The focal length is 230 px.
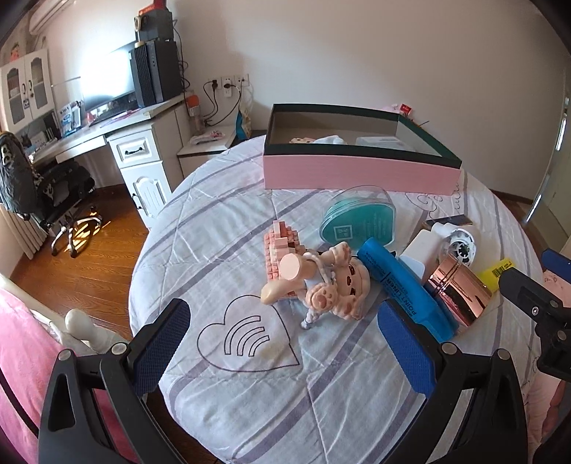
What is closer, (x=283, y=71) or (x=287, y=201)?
(x=287, y=201)

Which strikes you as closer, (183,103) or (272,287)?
(272,287)

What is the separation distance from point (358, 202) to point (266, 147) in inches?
5.01

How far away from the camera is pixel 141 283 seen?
17.3cm

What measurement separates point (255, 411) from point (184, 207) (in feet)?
0.732

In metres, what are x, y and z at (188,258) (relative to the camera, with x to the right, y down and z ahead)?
(-0.088, 0.024, 0.192)

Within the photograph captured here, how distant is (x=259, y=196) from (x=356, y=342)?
0.190 meters

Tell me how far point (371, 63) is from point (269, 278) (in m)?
1.495

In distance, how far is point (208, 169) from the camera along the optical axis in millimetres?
314

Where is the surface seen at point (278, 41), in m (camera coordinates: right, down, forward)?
(-0.036, -1.112, 0.970)

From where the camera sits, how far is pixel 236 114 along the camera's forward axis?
1271mm

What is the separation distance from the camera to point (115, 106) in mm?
1049

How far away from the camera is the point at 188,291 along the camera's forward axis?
167mm

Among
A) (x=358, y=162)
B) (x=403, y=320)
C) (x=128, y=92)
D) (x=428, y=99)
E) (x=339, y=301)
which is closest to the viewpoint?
(x=403, y=320)

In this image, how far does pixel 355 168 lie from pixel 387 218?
101 mm

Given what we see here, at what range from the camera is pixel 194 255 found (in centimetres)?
19.5

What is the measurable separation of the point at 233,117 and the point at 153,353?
1464mm

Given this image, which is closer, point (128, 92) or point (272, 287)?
point (272, 287)

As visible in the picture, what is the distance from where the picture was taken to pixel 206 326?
0.477ft

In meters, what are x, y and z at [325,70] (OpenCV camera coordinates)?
(0.241, -0.973, 1.095)

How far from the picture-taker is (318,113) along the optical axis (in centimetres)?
41.7

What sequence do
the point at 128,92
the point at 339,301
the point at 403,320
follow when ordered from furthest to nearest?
1. the point at 128,92
2. the point at 339,301
3. the point at 403,320

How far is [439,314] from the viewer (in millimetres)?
127
